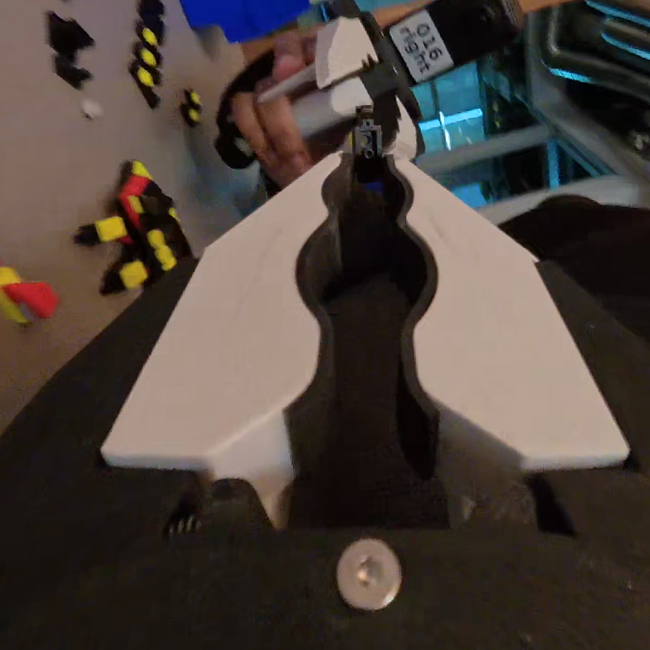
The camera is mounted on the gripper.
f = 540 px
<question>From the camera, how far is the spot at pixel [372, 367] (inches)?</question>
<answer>12.2 inches</answer>
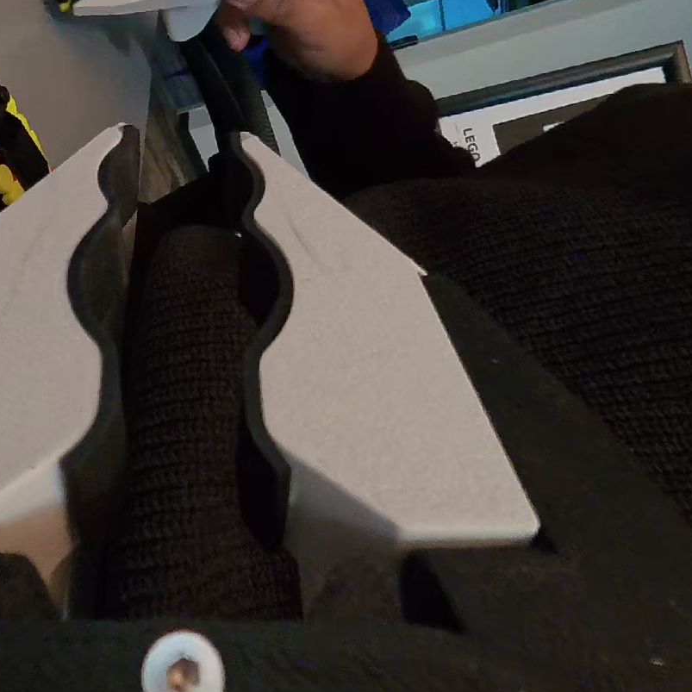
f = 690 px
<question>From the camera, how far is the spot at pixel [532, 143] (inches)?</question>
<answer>14.8 inches</answer>
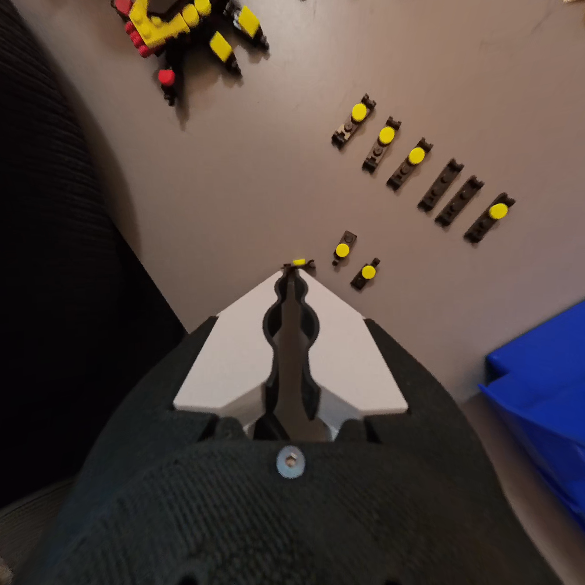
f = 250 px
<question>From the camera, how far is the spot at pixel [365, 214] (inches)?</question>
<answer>6.0 inches</answer>
